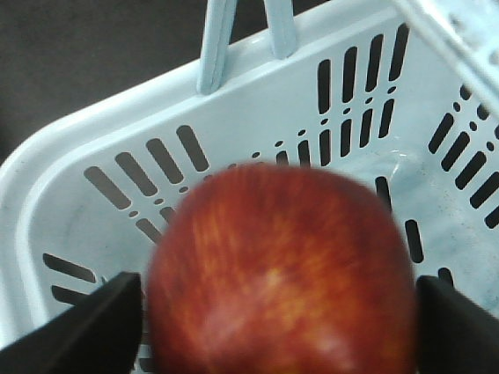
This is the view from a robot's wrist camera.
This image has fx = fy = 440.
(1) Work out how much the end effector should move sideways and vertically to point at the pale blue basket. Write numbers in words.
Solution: left three inches; up one inch
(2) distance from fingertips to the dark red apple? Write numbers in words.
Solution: one inch
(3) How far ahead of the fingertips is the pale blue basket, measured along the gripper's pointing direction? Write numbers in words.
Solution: four inches
